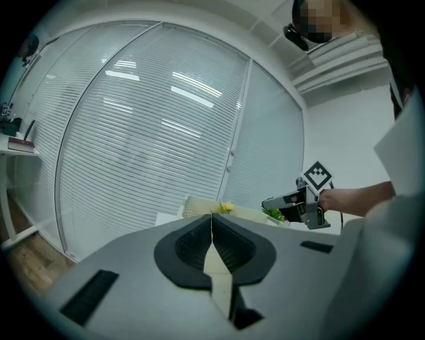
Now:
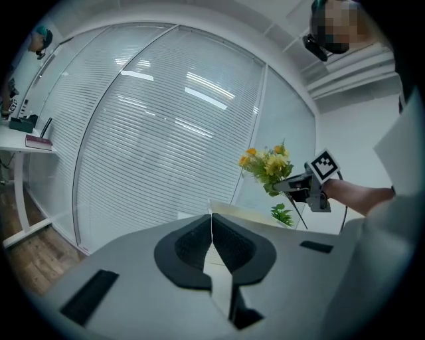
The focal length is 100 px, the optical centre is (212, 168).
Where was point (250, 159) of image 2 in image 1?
moved
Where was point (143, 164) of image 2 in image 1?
[131, 166]
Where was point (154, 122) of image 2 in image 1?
[140, 123]
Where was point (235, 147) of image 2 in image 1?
[225, 144]
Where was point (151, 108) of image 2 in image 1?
[137, 109]
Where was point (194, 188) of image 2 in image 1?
[184, 189]
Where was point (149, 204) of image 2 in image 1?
[138, 208]
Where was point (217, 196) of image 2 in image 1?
[209, 196]
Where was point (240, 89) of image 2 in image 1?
[225, 86]
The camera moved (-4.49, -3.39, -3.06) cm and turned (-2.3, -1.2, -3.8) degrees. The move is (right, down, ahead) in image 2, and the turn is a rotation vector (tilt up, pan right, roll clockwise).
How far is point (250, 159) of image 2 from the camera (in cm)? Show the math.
Match in image 1: it moved, so can't triangulate
Estimated depth ≈ 30.3 cm
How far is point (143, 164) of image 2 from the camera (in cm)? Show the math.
Match in image 1: (131, 166)
Lens distortion: too large to triangulate
Estimated depth ≈ 48.2 cm
